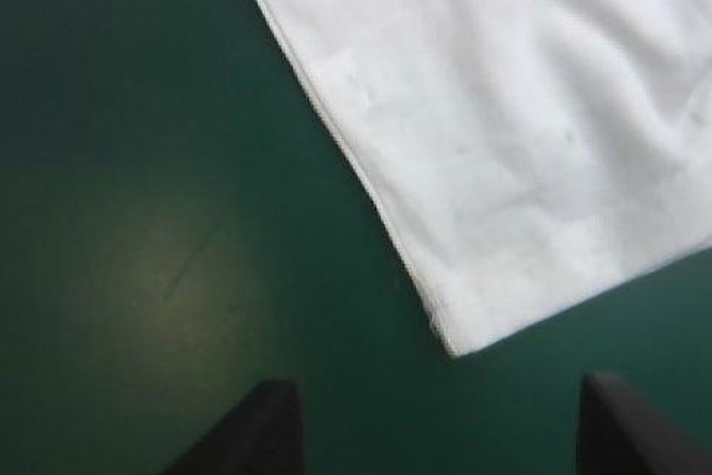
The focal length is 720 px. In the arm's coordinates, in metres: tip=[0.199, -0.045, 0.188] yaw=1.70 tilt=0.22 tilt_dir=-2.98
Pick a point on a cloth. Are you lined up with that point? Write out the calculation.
Cloth: pixel (563, 104)
Where the gripper would land: (441, 291)
Offset right in the picture ≈ 0.039 m
Offset up in the picture ≈ 0.056 m
Picture right, in the arm's axes = (cos(yaw), sin(yaw)) = (cos(1.70), sin(1.70)) = (-0.129, 0.992)
Picture up, in the arm's axes = (-sin(yaw), cos(yaw)) = (-0.992, -0.129)
Move = offset right * picture right + offset up * picture up = 0.039 * (-0.129, 0.992) + 0.056 * (-0.992, -0.129) = (-0.061, 0.031) m
Target = tip + move = (0.199, -0.045) + (-0.061, 0.031) = (0.138, -0.014) m
Distance to move = sqrt((-0.061)^2 + 0.031^2) = 0.068 m
Lined up (within 0.02 m)? 0.068 >= 0.02, so no
